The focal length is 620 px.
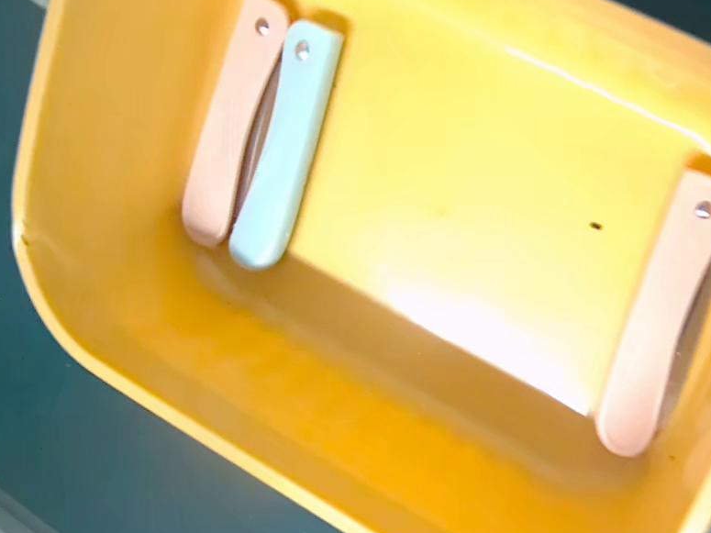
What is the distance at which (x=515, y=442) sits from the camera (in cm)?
23.2

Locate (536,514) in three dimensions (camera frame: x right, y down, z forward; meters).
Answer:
(0.065, 0.083, 0.213)

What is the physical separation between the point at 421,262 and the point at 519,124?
0.211ft

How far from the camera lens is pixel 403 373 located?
255 millimetres

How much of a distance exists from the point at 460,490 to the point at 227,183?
0.487 ft

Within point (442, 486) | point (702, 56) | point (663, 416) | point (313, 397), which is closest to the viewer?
point (702, 56)

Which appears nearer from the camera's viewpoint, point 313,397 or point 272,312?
point 313,397

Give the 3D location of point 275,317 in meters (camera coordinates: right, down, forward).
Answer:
(-0.029, 0.020, 0.278)

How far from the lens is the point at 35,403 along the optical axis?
37.2cm

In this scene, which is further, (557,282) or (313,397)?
(313,397)

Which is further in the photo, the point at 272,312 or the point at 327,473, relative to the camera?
the point at 272,312

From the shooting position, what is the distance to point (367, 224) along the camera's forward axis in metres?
0.259

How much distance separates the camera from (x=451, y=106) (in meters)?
0.235

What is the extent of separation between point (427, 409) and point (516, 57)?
13.1cm

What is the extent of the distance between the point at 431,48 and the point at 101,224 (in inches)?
5.43

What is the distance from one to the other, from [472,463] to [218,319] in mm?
116

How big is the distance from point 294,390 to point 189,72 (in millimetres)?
121

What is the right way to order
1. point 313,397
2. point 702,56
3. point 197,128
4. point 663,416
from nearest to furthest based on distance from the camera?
1. point 702,56
2. point 663,416
3. point 313,397
4. point 197,128

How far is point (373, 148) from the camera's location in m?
0.253

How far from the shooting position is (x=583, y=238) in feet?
0.701

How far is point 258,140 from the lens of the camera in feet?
0.890

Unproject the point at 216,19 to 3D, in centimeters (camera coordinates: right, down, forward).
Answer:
(-4.9, -8.8, 25.9)

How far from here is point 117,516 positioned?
0.354 metres
